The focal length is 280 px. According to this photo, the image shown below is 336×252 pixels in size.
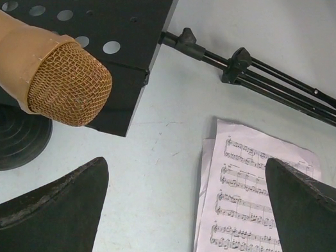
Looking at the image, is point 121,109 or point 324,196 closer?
point 324,196

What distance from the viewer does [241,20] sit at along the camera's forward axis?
55.6 centimetres

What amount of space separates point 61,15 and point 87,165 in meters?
0.327

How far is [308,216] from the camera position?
0.093 metres

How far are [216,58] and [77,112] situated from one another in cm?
32.4

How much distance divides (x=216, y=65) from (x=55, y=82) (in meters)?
0.334

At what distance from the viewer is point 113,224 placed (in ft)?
1.154

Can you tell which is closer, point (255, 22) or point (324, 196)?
point (324, 196)

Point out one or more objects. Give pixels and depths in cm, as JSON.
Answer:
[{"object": "tan microphone", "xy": [12, 47], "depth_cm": 14.7}]

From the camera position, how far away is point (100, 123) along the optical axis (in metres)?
0.299

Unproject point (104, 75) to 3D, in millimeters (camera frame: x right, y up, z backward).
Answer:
(-37, 30, -165)

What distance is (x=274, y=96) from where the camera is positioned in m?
0.455

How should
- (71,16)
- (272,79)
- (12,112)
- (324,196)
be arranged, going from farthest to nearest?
(272,79) > (71,16) > (12,112) > (324,196)

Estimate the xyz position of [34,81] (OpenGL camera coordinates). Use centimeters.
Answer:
(-6.8, 2.3, -14.6)

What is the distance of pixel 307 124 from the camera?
505 mm

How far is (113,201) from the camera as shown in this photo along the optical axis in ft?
1.186

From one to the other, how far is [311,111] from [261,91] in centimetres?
9.7

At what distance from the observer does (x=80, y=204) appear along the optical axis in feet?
0.377
